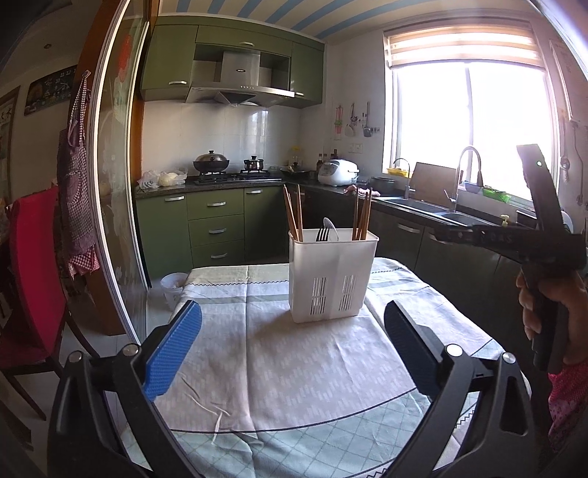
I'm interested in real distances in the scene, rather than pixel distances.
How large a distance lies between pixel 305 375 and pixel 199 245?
5.433 ft

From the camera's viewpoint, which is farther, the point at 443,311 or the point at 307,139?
the point at 307,139

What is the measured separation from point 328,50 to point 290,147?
127.9 cm

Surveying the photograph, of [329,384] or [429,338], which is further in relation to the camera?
[329,384]

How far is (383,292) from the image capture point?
0.489m

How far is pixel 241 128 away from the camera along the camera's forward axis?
2.104 m

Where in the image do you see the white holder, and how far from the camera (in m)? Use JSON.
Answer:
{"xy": [333, 274], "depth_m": 0.360}

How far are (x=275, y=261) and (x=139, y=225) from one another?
1279mm

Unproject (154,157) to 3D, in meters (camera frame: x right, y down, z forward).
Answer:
(-1.301, -0.789, 1.741)

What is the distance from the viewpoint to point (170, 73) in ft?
4.076

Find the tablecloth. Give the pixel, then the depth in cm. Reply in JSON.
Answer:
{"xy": [294, 368], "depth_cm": 29.2}

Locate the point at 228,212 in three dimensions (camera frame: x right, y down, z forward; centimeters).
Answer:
(-51.7, -22.9, 177.8)

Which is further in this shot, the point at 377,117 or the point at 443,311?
the point at 377,117

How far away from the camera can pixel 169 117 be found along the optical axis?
1.688 metres

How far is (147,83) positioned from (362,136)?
1.907 meters

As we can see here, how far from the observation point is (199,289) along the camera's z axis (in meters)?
0.470

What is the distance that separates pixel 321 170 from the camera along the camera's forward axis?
69.32 inches

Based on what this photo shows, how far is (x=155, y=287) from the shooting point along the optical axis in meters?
1.613

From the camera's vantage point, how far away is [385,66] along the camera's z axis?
139.5 centimetres

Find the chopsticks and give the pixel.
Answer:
(299, 214)
